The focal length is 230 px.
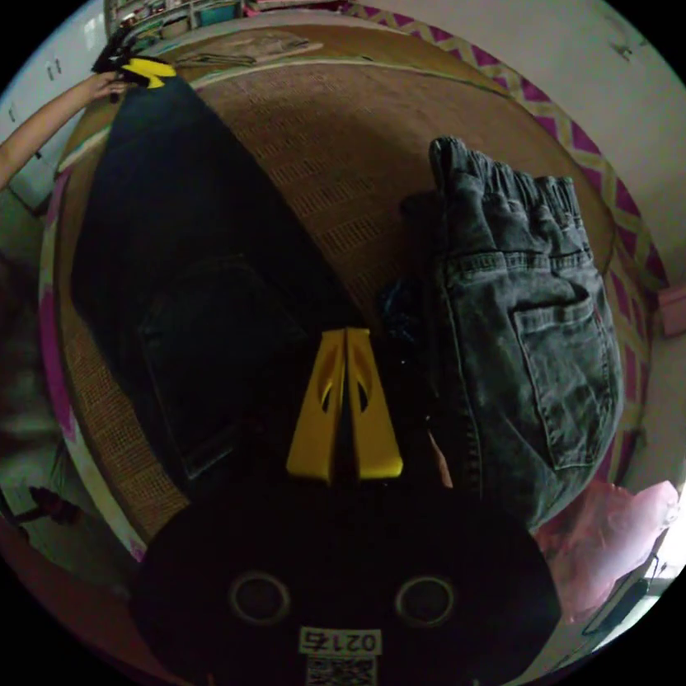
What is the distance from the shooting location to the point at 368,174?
0.33 meters

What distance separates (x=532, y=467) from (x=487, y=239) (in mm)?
200

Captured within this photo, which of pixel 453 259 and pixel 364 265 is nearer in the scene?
pixel 453 259

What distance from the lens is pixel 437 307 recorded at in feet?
0.61

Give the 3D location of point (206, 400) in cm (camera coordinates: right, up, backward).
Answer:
(-14.2, -6.1, -22.0)

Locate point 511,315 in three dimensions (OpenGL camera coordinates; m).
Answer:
(0.139, 0.021, -0.164)

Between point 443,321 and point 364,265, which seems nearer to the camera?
point 443,321

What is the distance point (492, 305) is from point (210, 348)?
272 millimetres

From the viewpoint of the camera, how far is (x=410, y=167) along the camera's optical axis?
352 millimetres

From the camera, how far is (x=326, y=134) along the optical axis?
13.23 inches

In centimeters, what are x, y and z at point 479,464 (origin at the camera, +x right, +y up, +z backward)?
(11.8, -10.7, -17.1)

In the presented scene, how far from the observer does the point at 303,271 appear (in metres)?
0.26

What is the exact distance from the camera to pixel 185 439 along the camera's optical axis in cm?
20.6

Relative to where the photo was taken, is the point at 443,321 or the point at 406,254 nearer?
the point at 443,321

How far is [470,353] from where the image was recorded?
0.566 feet

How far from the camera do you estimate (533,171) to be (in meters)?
0.47

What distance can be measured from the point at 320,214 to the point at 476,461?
0.34 m

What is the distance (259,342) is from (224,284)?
8.2 centimetres

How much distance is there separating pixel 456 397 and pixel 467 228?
0.456ft

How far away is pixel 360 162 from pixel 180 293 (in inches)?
13.79

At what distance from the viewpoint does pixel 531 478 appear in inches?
5.79
